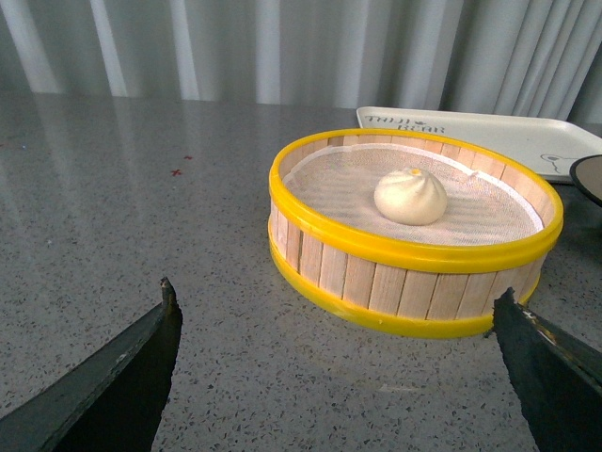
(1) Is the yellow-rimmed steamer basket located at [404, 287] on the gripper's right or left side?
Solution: right
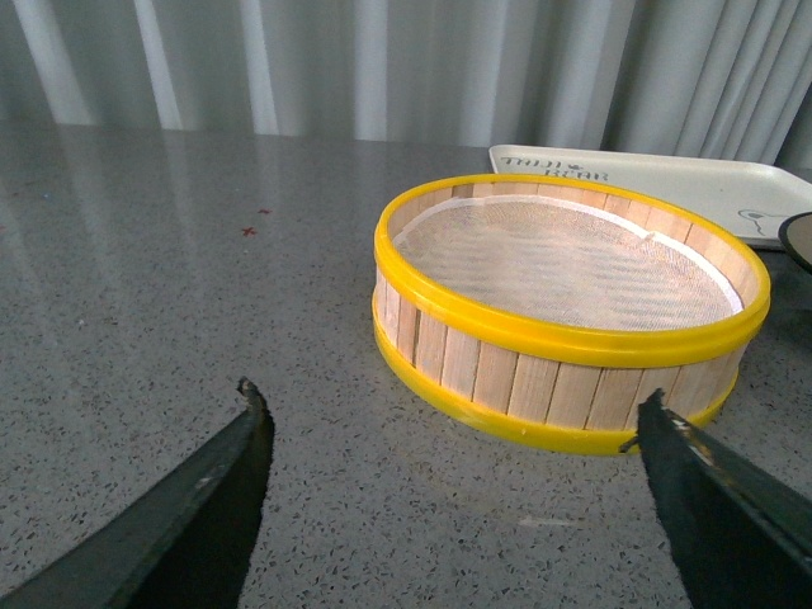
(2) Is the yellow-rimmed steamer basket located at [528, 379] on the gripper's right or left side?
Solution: right
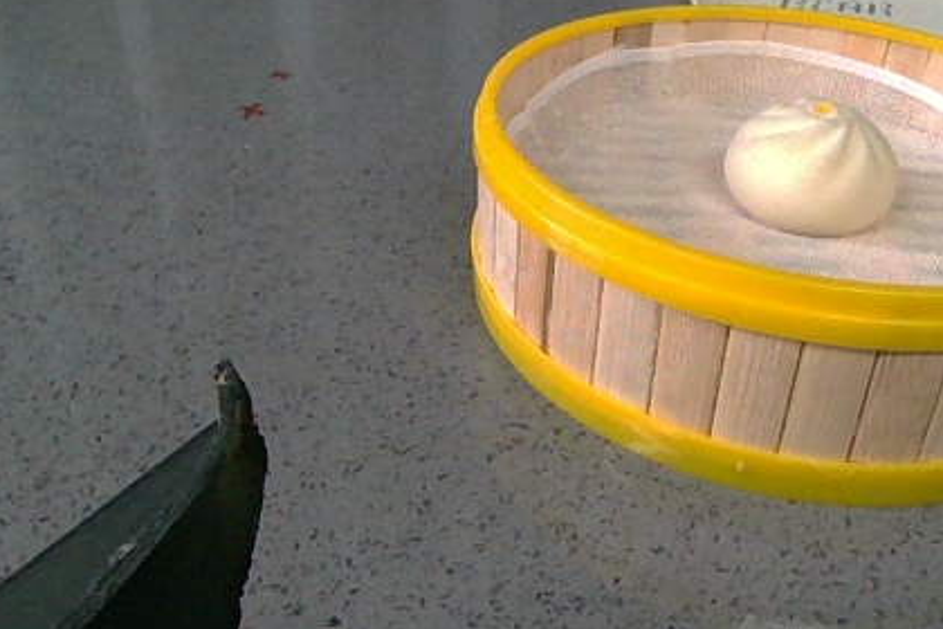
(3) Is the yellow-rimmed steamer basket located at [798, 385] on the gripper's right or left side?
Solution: right
